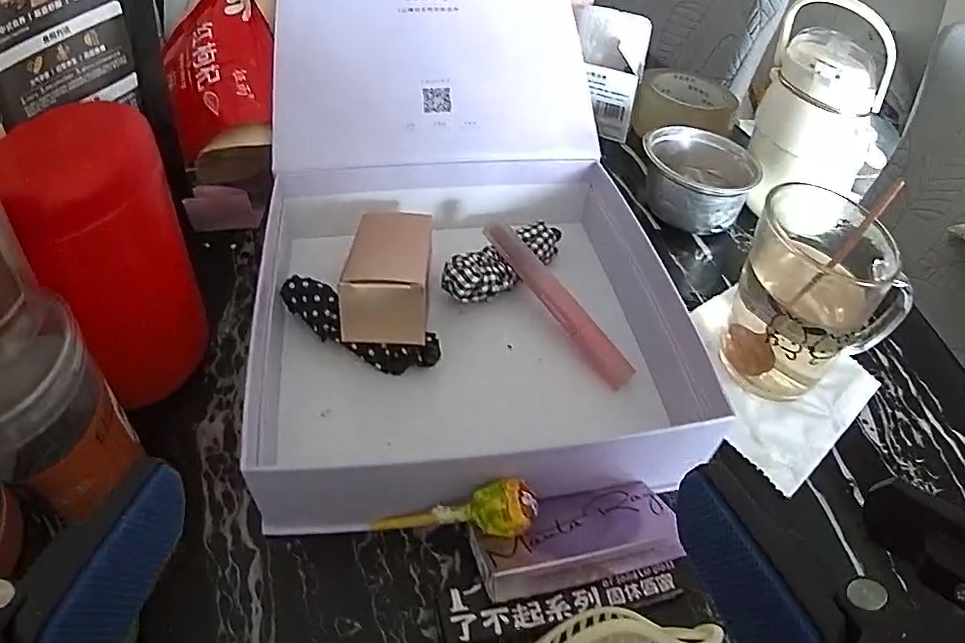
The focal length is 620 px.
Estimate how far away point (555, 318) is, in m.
0.35
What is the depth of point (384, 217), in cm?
38.1
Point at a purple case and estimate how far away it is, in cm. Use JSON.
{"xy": [578, 536], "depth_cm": 23.9}
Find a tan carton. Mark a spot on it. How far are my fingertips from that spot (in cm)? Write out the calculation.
Where the fingertips would meet: at (422, 447), depth: about 13.1 cm
Tan carton: at (385, 276), depth: about 30.9 cm
Forward = object depth - fingertip depth = 30.9 - 13.1 = 17.8 cm
Right of the fingertips: about -1.9 cm
Down from the fingertips: about -4.0 cm
Straight-line distance = sqrt(forward^2 + right^2 + down^2) = sqrt(17.8^2 + (-1.9)^2 + (-4.0)^2) = 18.3 cm
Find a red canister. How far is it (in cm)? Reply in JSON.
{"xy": [98, 241], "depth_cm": 24.6}
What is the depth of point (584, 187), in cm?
42.0
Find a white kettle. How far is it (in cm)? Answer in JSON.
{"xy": [823, 91], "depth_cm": 35.7}
